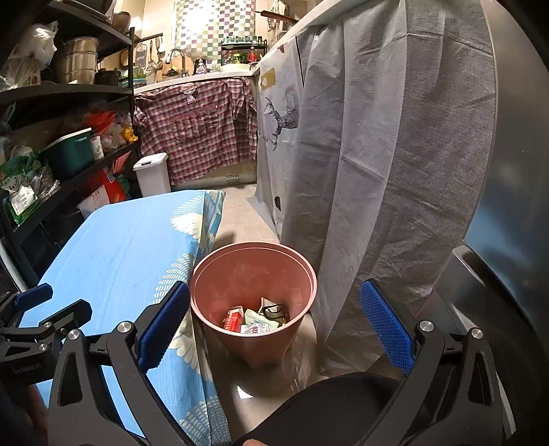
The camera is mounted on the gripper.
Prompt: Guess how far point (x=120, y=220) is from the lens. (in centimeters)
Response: 52.8 centimeters.

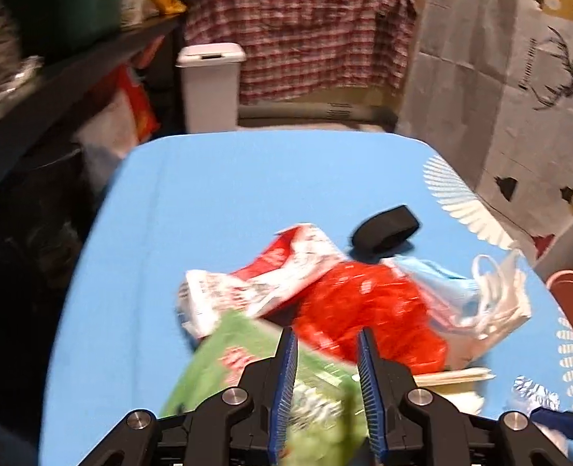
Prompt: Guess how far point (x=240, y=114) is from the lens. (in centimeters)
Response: 121.5 centimeters.

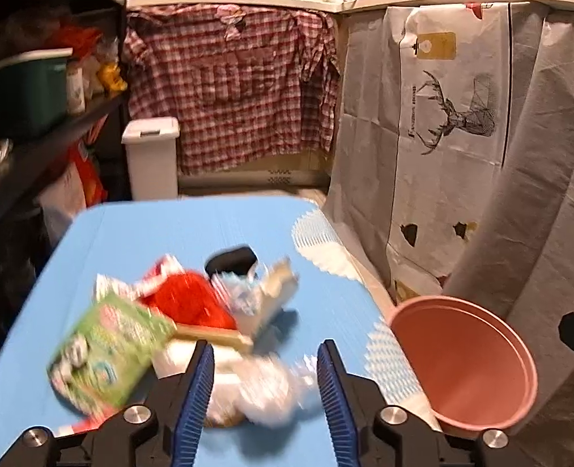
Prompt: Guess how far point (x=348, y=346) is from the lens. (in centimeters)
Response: 37.3 centimeters.

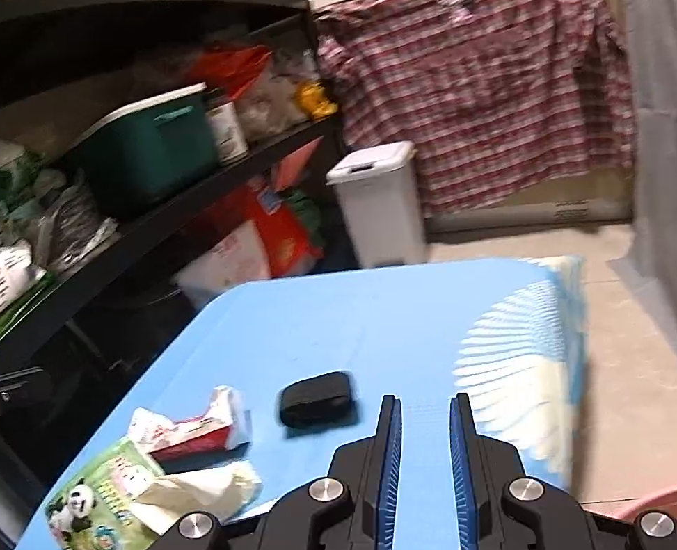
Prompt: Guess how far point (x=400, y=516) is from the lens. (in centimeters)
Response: 24.0 centimeters.

